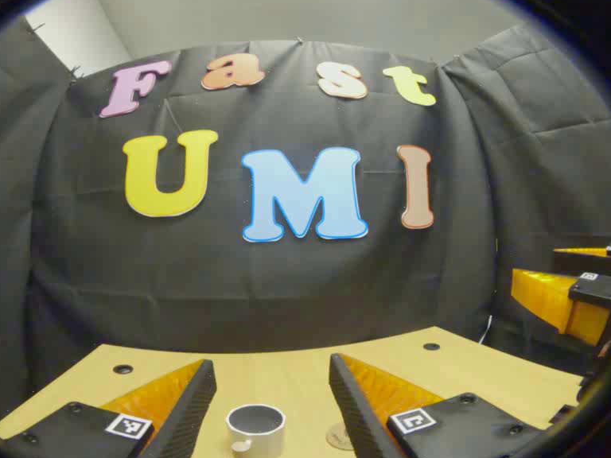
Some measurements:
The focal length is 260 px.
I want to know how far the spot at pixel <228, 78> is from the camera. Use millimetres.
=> 664 millimetres
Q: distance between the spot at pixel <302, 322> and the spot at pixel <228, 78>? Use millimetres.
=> 887 millimetres
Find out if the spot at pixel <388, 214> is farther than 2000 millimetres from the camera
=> no
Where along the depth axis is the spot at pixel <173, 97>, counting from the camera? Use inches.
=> 25.1 inches
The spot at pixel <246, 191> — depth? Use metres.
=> 0.676 metres
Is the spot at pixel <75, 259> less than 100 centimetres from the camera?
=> yes
